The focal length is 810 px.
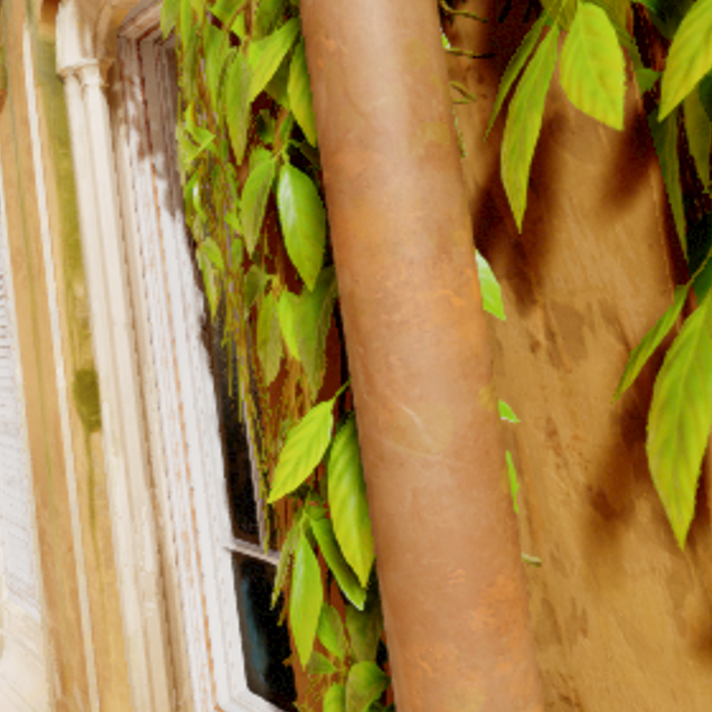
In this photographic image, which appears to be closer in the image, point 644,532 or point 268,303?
point 644,532

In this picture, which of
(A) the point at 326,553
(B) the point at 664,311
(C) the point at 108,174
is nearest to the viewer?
(B) the point at 664,311

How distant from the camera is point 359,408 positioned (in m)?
0.94

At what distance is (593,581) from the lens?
3.56 feet

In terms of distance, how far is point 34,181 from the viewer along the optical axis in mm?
3163

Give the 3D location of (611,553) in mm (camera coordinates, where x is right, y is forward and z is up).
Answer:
(288, 1058, -218)

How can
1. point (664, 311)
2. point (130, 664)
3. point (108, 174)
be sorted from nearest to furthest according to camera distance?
point (664, 311) < point (108, 174) < point (130, 664)

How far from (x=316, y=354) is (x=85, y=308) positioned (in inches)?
89.4

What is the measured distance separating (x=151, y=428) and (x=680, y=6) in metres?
2.68

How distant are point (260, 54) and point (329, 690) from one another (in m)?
0.88

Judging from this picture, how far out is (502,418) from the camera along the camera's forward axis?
103 cm

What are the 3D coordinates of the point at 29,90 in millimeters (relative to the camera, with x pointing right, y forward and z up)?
(-1333, 3048, 1077)

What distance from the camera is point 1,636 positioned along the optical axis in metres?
5.05

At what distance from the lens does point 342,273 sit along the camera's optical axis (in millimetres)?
926

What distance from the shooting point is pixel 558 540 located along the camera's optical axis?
1111mm

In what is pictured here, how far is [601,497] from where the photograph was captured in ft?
3.46

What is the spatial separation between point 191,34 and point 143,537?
2276mm

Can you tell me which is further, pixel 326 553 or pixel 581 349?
pixel 326 553

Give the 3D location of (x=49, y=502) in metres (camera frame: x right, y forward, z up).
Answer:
(-1.31, 3.46, -0.61)

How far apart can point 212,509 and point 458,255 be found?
2.52 meters

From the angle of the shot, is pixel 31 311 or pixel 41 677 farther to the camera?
pixel 41 677

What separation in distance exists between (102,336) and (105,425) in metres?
0.34

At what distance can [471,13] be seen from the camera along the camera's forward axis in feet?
3.38
